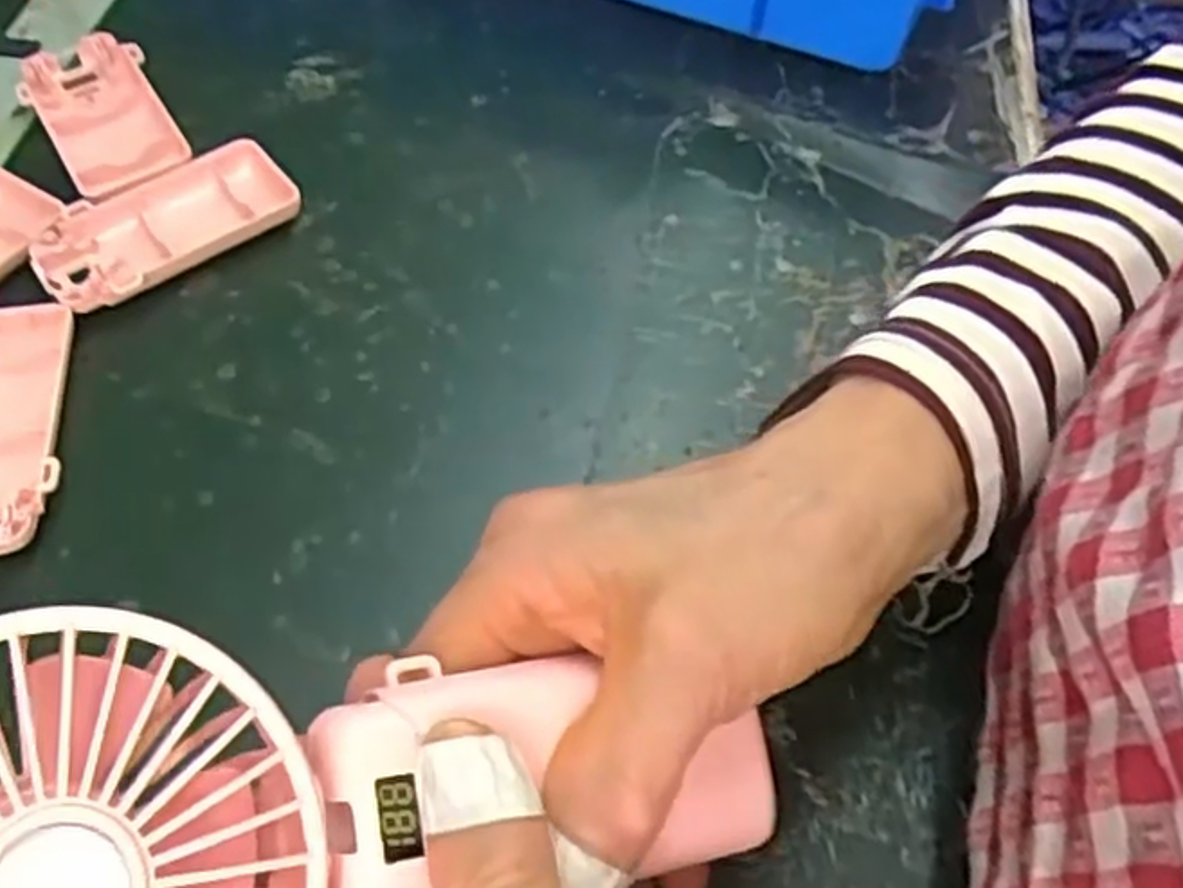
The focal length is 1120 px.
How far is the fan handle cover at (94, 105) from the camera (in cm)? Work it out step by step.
Opposite edges: (38, 52), (110, 194)
Physical span ≈ 6.6 cm
Span in pixels = √((110 − 38)² + (194 − 52)²) = 159 px
Depth = focal length × physical span / span in pixels = 1120 × 6.6 / 159 = 46.5 cm
